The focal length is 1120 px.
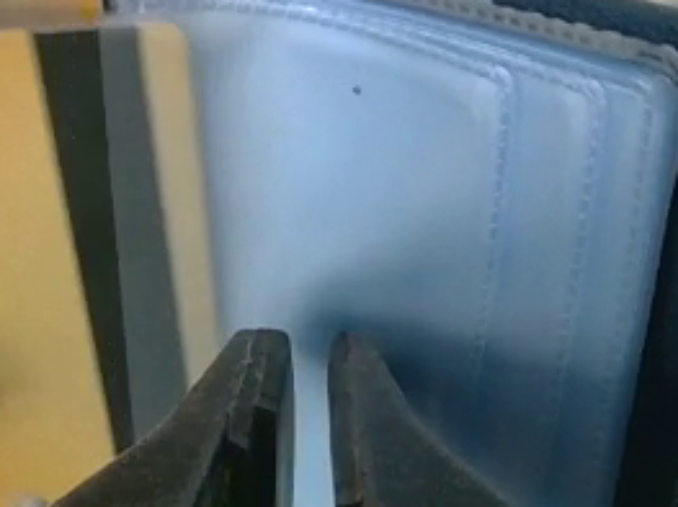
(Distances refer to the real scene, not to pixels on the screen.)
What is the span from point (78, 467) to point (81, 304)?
2.9cm

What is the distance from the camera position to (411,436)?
0.104 metres

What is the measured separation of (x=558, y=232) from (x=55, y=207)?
64mm

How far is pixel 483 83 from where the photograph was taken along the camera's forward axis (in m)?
0.123

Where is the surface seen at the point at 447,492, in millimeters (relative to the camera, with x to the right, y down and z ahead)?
(9, 19, 90)

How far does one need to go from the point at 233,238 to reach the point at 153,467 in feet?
0.201

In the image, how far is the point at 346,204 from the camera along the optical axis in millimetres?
140

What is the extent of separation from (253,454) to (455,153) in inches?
1.63

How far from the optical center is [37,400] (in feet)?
0.526

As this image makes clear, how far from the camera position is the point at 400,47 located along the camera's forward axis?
127 millimetres

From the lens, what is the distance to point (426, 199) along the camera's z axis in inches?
5.22

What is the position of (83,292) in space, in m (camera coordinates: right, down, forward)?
(-0.034, 0.005, 0.151)

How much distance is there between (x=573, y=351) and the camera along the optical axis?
0.128 m

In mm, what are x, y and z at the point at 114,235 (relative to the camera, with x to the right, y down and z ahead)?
(-30, -2, 150)

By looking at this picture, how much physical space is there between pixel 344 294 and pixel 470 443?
2.5 cm

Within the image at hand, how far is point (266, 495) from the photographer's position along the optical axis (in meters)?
0.123

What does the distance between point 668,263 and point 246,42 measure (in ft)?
0.191

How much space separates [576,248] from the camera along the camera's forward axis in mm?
123
